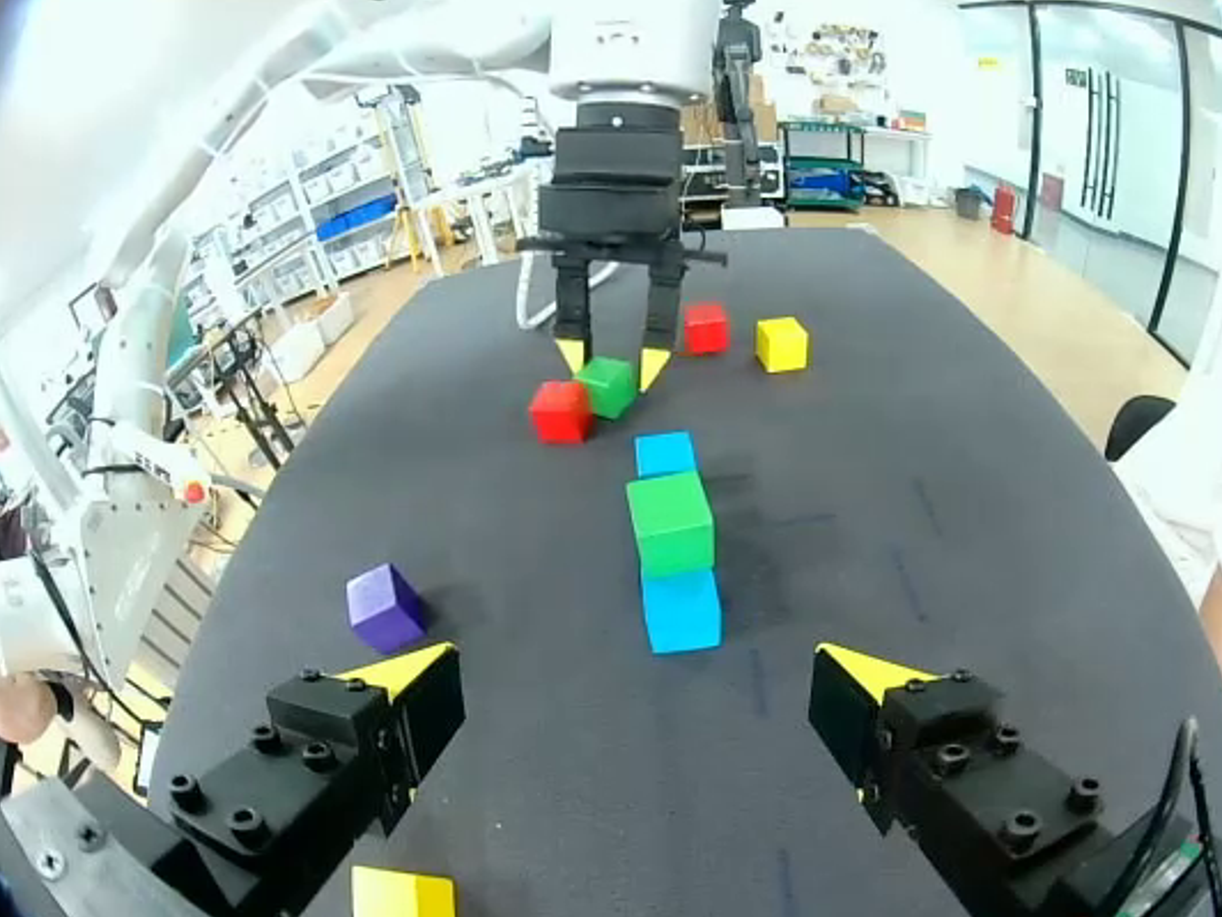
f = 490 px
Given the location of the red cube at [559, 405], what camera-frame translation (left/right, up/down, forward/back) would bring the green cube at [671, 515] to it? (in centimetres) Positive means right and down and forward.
-6.7, -6.1, 11.8
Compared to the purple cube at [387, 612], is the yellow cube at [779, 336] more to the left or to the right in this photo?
right
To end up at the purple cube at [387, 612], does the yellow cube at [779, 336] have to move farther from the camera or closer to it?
closer
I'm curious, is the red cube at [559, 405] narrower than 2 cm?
no
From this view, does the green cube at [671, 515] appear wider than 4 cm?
no
